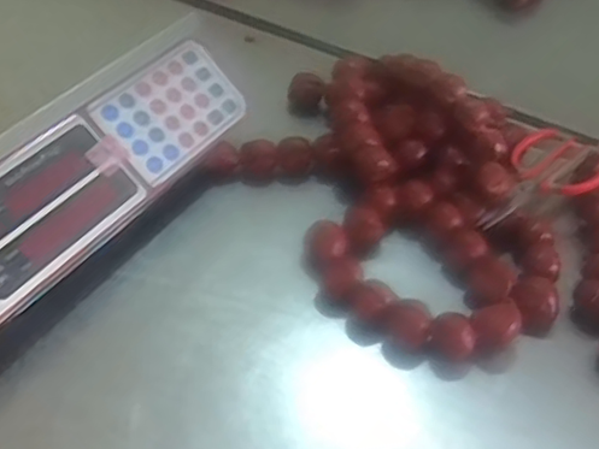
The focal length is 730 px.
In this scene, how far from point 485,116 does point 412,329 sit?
23.1 cm

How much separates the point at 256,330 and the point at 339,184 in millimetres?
157

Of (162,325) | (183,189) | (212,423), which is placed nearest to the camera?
(212,423)

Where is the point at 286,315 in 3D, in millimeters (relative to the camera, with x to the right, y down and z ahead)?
(-10, 72, 576)

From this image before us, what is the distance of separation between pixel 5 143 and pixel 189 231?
163mm

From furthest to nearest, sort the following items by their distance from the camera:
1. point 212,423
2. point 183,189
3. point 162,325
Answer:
point 183,189, point 162,325, point 212,423

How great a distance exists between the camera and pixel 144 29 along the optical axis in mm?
618

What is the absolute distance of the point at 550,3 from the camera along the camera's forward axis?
102.6 centimetres

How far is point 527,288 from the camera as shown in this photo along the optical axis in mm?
576

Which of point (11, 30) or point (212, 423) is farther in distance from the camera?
point (11, 30)

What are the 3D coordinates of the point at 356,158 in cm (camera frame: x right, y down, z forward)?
(5.0, -5.8, 64.0)

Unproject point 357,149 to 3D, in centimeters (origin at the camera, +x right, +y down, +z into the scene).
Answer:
(5.1, -6.6, 64.2)

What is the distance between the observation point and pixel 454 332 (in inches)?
20.99

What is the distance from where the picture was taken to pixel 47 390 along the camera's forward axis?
53.7cm

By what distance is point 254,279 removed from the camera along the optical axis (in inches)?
23.61

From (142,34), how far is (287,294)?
24.7cm

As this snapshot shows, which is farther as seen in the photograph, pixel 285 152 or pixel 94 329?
pixel 285 152

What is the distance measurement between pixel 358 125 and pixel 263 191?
0.105 m

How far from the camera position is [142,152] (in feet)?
2.003

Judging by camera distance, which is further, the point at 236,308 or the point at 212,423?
the point at 236,308

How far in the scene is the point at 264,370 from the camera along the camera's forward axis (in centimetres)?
54.6

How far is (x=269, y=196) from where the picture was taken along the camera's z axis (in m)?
0.662

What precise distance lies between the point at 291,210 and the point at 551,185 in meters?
0.235
